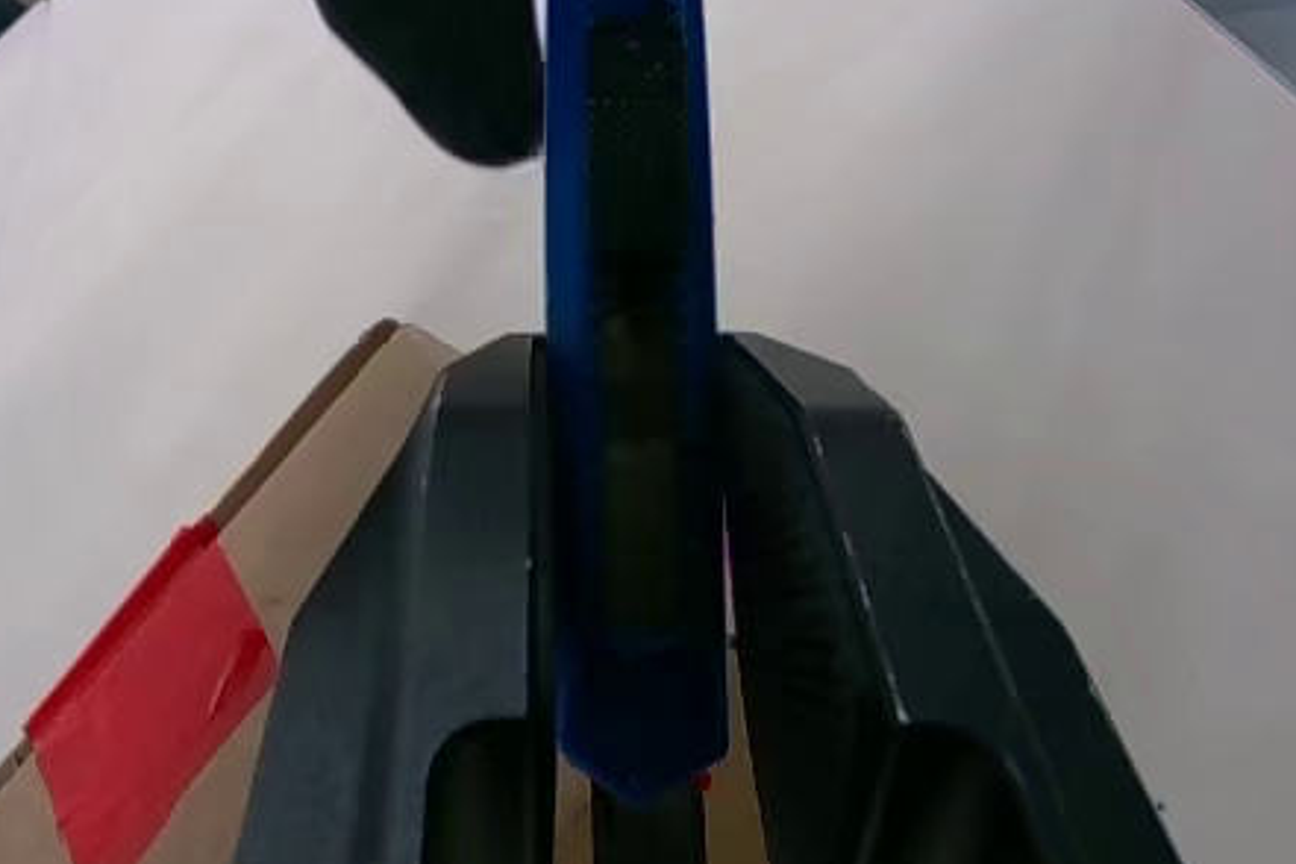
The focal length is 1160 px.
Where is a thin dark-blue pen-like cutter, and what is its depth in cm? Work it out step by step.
Pixel: (624, 183)
Edges: (547, 231), (712, 228)
Apparent size = sqrt((712 - 547)**2 + (231 - 228)**2) = 165 px
Real size ~ 1.3 cm
Depth = focal length * real size / apparent size = 1160 * 1.3 / 165 = 9.1 cm
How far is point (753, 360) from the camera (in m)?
0.089
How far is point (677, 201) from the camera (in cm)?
9.5
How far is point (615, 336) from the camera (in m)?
0.092
